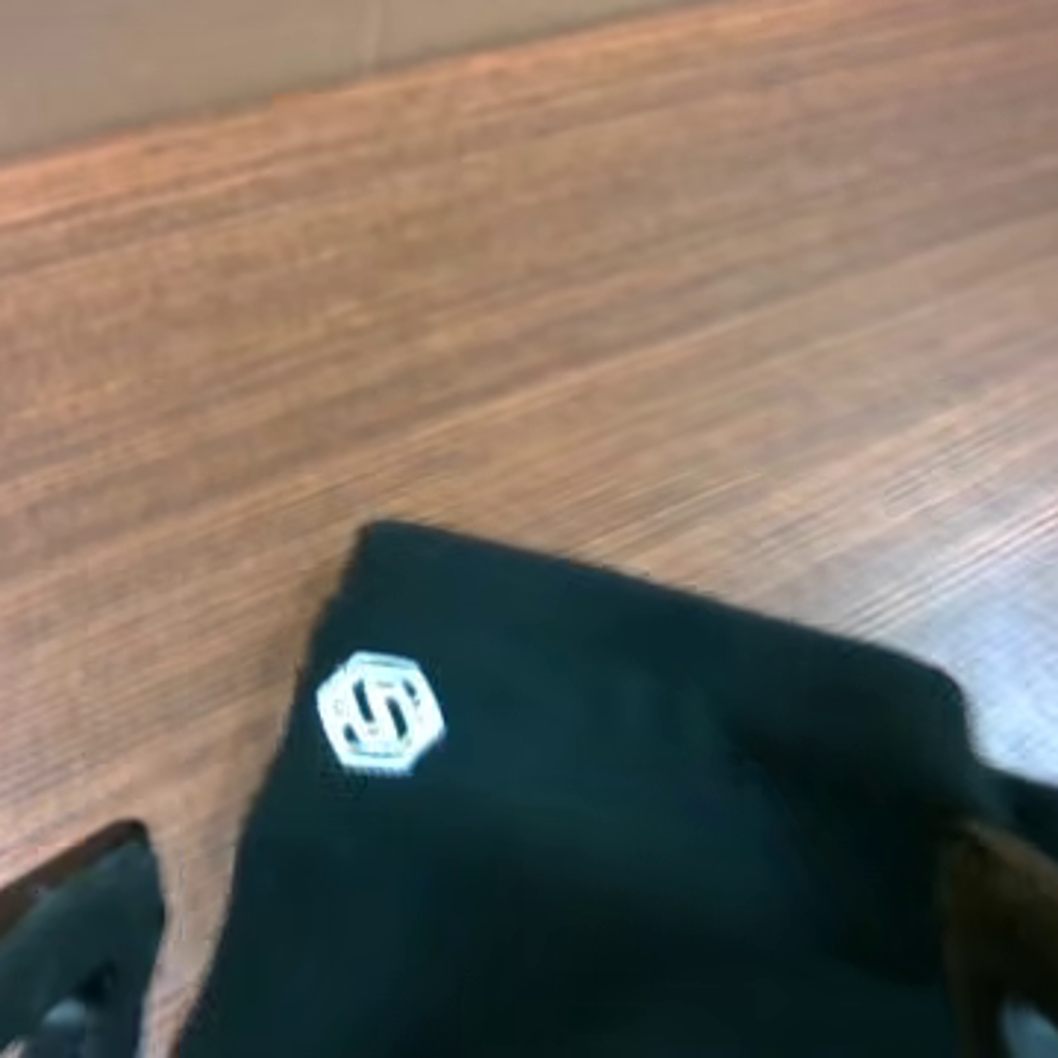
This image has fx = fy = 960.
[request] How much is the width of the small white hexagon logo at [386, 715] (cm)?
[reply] 1.8
